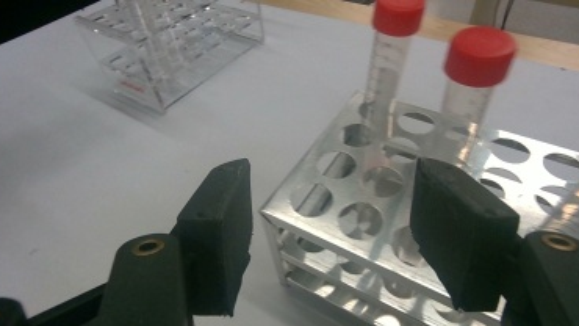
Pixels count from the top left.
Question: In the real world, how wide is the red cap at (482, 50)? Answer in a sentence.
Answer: For the red cap at (482, 50), the width is 0.8 inches.

